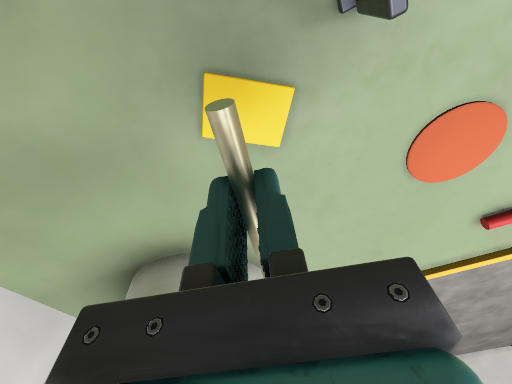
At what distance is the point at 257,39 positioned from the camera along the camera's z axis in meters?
0.19

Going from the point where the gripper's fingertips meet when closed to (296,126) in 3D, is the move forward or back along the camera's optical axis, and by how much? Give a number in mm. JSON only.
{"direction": "forward", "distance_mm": 113}

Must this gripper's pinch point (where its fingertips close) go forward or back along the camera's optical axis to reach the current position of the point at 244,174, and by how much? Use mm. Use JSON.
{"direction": "back", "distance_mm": 23}

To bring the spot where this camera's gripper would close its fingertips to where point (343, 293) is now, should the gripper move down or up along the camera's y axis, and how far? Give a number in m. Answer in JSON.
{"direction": "down", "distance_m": 0.021}

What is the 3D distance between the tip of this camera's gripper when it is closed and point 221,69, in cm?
13.6

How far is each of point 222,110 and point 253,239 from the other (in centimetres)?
7.7

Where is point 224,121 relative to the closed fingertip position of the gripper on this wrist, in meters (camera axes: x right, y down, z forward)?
(-0.009, -0.031, -0.040)

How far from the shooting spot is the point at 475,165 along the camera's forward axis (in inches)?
11.13

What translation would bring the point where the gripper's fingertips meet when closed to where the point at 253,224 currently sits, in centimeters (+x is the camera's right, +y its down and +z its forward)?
(0.2, 1.3, -0.2)

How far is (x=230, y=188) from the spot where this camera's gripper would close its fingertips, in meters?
0.02

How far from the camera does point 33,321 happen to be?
3.986 feet

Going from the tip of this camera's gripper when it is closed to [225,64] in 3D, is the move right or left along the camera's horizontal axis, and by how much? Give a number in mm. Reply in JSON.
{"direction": "left", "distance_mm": 23}

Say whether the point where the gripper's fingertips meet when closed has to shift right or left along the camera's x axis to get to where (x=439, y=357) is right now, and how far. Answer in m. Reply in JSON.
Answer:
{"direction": "right", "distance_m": 0.039}

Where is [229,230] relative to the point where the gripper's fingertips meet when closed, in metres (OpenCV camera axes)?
(-0.007, 0.012, -0.034)

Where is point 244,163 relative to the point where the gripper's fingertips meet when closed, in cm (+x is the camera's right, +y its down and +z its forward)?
(-0.2, -1.7, -2.6)

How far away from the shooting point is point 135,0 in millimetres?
175

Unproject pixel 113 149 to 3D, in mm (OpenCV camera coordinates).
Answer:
(-149, -45, 251)

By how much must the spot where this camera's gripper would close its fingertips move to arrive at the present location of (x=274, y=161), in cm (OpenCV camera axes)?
(2.4, -3.8, 13.9)
